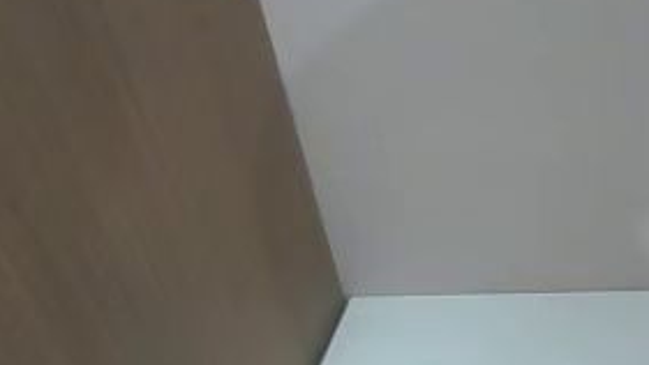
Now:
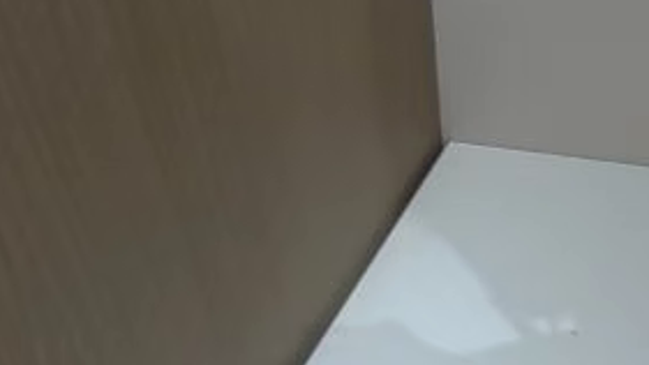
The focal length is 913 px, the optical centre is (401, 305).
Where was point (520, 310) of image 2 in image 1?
out of view
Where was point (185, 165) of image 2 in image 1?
out of view
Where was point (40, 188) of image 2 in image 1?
out of view
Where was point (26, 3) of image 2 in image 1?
out of view
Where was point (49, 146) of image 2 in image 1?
out of view
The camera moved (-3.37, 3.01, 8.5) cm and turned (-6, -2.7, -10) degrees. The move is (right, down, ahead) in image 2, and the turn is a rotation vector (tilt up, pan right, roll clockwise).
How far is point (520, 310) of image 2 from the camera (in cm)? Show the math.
Match in image 1: out of view, so can't triangulate
Depth by eye ≈ 51.8 cm
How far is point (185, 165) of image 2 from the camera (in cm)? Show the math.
Match in image 1: out of view, so can't triangulate
Depth by eye ≈ 36.5 cm
